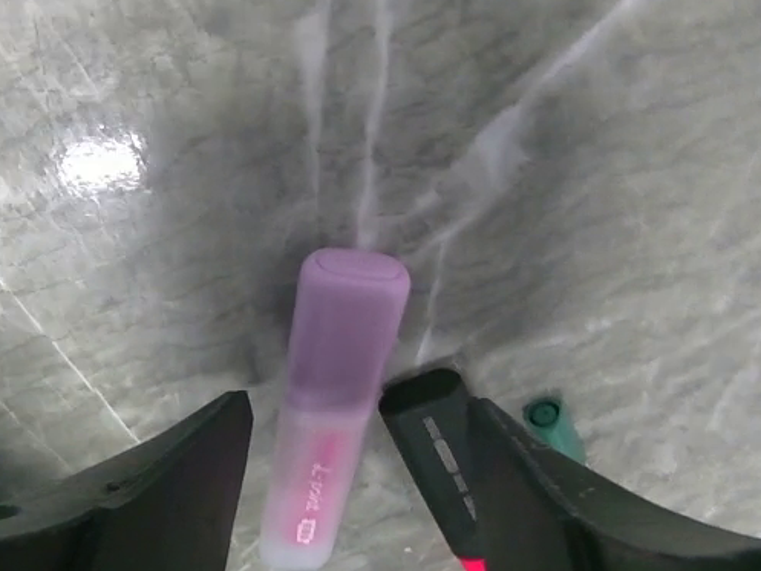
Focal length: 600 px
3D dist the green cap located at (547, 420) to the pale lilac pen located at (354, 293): 8.1 cm
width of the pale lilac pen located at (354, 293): 2.2 cm
